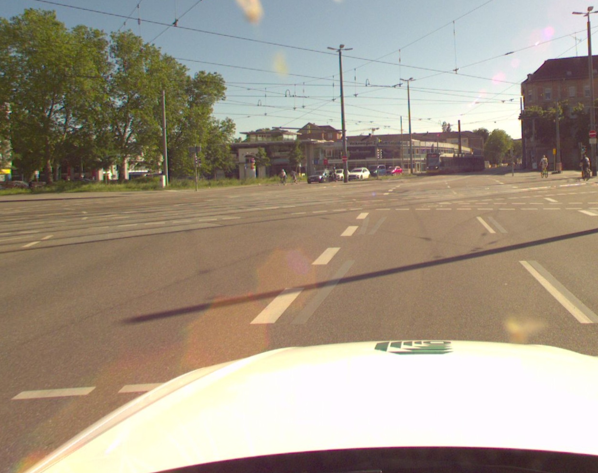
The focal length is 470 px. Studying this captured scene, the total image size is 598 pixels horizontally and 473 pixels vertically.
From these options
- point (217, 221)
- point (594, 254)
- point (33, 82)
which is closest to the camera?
point (594, 254)

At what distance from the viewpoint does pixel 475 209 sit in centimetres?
1483

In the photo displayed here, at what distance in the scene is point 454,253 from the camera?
8111 millimetres

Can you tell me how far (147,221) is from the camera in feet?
54.2

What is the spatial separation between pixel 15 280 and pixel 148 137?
56.3 m

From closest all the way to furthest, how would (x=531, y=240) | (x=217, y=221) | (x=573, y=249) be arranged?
(x=573, y=249) < (x=531, y=240) < (x=217, y=221)

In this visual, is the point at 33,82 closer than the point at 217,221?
No

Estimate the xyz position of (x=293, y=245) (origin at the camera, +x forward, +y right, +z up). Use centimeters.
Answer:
(1006, -1, -15)

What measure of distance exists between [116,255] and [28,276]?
1524 mm

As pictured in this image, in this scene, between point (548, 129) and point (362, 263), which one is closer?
point (362, 263)

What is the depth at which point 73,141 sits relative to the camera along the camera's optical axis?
227 feet

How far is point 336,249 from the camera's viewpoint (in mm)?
9235

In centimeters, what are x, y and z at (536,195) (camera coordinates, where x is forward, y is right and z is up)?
(1871, 1040, 163)

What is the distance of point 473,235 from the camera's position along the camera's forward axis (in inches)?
388

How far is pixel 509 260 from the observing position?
7252 mm

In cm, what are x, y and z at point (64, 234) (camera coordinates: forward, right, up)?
(1386, -577, 19)

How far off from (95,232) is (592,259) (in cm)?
1215

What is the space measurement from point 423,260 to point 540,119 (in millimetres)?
69526

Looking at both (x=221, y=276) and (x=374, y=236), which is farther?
(x=374, y=236)

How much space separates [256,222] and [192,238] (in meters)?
2.69

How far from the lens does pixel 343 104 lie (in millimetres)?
46569

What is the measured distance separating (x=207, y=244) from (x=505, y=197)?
1337cm

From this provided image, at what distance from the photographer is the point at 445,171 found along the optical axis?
6846 cm
